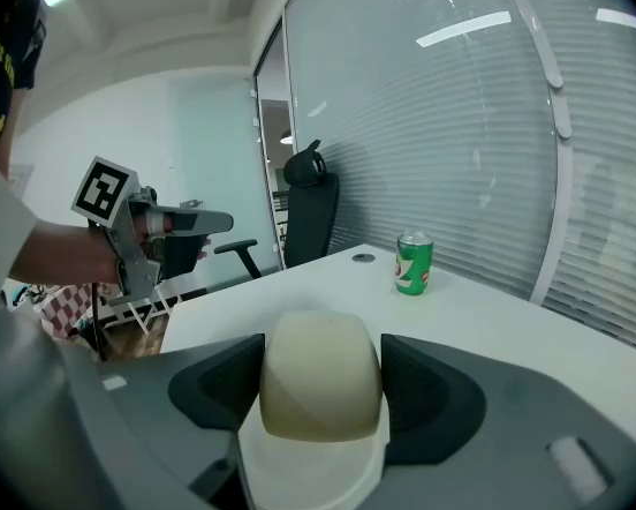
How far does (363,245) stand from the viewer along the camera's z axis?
59.1cm

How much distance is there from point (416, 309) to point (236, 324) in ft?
1.058

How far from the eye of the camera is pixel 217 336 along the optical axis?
0.867 feet

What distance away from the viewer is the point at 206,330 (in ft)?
0.912

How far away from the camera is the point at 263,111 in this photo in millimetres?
1796

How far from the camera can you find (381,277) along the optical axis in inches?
15.14

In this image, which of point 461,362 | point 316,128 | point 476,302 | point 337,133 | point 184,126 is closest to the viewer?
point 461,362

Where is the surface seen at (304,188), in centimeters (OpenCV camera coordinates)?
(-6.3, -30.6, 76.9)

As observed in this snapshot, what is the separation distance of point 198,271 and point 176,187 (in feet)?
2.918

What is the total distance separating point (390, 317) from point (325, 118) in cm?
82.6

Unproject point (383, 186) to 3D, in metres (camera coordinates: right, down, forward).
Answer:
(0.217, -0.231, 0.536)

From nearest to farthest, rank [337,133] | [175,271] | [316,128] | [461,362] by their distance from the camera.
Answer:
[461,362] → [175,271] → [337,133] → [316,128]

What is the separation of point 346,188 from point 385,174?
21.2 cm

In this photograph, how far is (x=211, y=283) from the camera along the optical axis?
1742 millimetres

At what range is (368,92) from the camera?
439 mm

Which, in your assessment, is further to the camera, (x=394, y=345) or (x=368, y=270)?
(x=368, y=270)

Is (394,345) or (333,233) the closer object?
(394,345)

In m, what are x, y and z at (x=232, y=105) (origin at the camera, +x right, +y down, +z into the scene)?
(-0.915, -1.552, 1.375)

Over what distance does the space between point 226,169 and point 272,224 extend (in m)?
0.782

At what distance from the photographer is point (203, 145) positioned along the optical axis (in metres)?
1.395

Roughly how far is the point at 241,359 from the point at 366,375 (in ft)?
0.181

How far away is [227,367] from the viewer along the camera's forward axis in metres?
0.057

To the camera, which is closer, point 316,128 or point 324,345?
point 324,345
